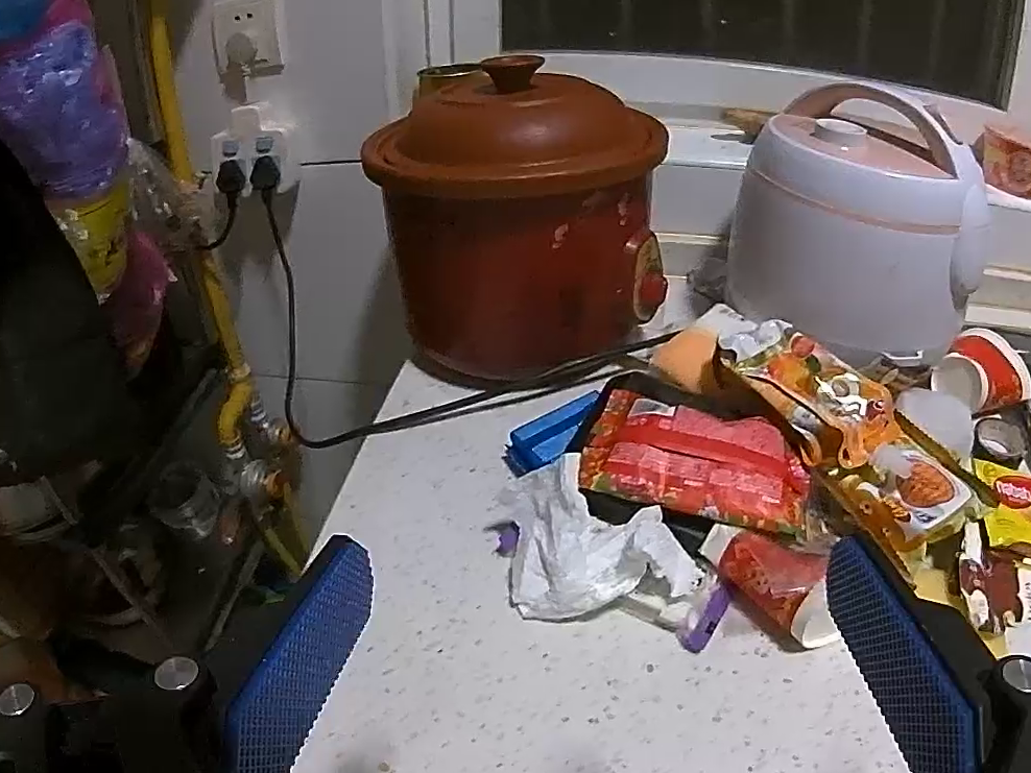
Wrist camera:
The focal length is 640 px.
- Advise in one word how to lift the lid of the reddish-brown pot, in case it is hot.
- Carefully
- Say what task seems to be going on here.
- The gripper seems to be clearing up discarded wrappers and other litter.
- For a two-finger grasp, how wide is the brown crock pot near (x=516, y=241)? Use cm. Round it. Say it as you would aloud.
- twenty centimetres
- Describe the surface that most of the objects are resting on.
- They rest on a white speckled countertop.
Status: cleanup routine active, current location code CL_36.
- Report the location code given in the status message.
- CL_36
